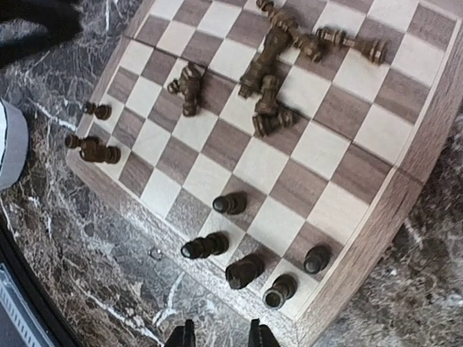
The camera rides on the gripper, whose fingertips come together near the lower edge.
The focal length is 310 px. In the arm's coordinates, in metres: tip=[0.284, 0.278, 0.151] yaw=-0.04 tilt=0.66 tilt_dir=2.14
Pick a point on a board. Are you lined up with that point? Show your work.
Board: at (337, 178)
Where the gripper would land if lowered vertically: (292, 270)
Offset right in the picture ≈ 0.029 m
Offset up in the picture ≈ 0.060 m
Picture right, in the arm's axes = (cos(yaw), sin(yaw)) = (cos(-0.04), sin(-0.04)) = (0.999, -0.040)
Picture up, in the arm's axes = (-sin(yaw), cos(yaw)) = (0.040, 0.999)
Move = offset right × picture right + offset up × picture up = 0.029 × (0.999, -0.040) + 0.060 × (0.040, 0.999) = (0.031, 0.059) m
New position = tip + move = (0.284, 0.278) + (0.031, 0.059) = (0.315, 0.337) m
Length of the move = √(0.031² + 0.059²) = 0.067 m
Lined up (within 0.02 m)? 0.067 ≥ 0.02, so no
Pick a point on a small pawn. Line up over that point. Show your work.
Small pawn: at (242, 272)
Where the gripper would land if lowered vertically: (292, 270)
Offset right in the picture ≈ -0.025 m
Offset up in the picture ≈ 0.004 m
Picture right, in the arm's axes = (cos(yaw), sin(yaw)) = (cos(-0.04), sin(-0.04)) = (0.999, -0.040)
Picture up, in the arm's axes = (-sin(yaw), cos(yaw)) = (0.040, 0.999)
Move = offset right × picture right + offset up × picture up = -0.025 × (0.999, -0.040) + 0.004 × (0.040, 0.999) = (-0.025, 0.005) m
New position = tip + move = (0.284, 0.278) + (-0.025, 0.005) = (0.259, 0.283) m
Length of the move = √((-0.025)² + 0.005²) = 0.025 m
Already lined up (within 0.02 m)? 0.025 ≥ 0.02, so no
